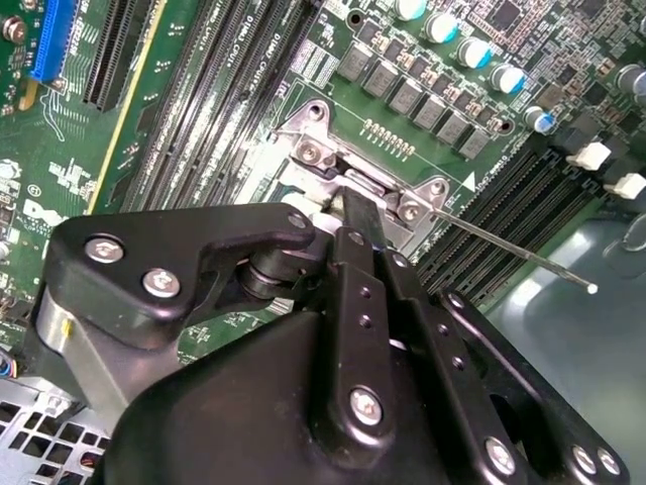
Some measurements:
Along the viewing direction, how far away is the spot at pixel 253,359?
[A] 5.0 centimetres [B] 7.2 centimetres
B
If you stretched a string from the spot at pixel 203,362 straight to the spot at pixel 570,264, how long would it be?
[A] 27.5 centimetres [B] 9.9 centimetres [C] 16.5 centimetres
C
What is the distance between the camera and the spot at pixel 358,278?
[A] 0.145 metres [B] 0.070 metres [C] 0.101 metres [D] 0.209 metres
C
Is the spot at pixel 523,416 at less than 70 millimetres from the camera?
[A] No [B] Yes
A
